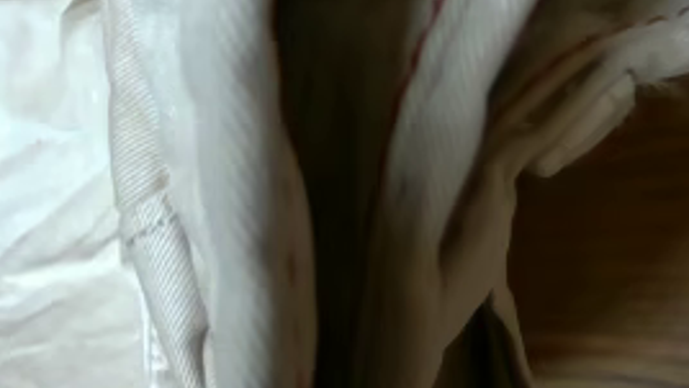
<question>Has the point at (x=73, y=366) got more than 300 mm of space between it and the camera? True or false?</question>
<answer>True.</answer>
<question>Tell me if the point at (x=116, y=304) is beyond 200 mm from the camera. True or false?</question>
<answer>True.</answer>
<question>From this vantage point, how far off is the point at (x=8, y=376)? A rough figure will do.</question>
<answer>387 mm.</answer>
